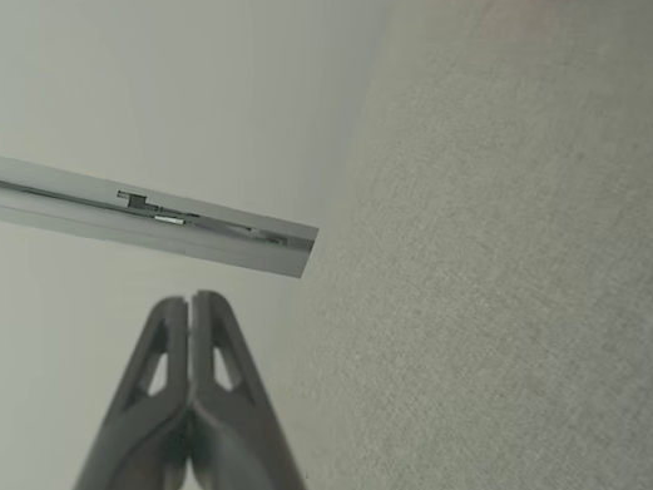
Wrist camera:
In the actual world, the spot at pixel (173, 171) is how far from the spot at pixel (420, 252)?
1) 11 in
2) 16 in
Answer:
2
The spot at pixel (517, 288) or the spot at pixel (199, 197): which one is nearer the camera?
1) the spot at pixel (517, 288)
2) the spot at pixel (199, 197)
Answer:
1
How much distance separates the camera from the spot at pixel (68, 366)?
1) 28 in
2) 16 in
Answer:
1
Give me the direct distance from the spot at pixel (156, 95) to the spot at pixel (517, 288).
1) 18 in
2) 29 in
3) 48 in
Answer:
1
In the actual world, the spot at pixel (199, 197) is how far from the spot at pixel (68, 366)?
1) 8 in
2) 11 in
Answer:
2
distance from camera to the spot at pixel (125, 39)?
1) 46 in
2) 22 in
Answer:
2
Let me know the depth of the spot at pixel (173, 171).
1) 52 in
2) 25 in
3) 108 in
4) 222 in
Answer:
2
Which one is more in the foreground, the spot at pixel (420, 252) or the spot at pixel (156, 95)?
1) the spot at pixel (156, 95)
2) the spot at pixel (420, 252)
Answer:
2
